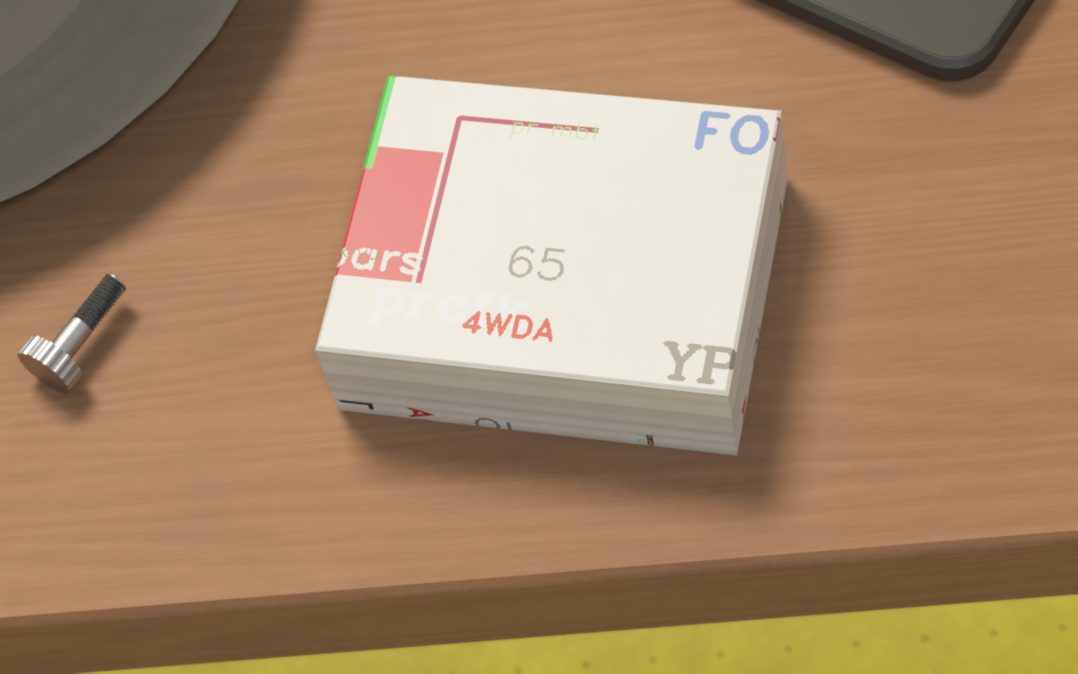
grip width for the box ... 9.3 centimeters
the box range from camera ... 63.7 centimeters
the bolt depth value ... 66.5 centimeters
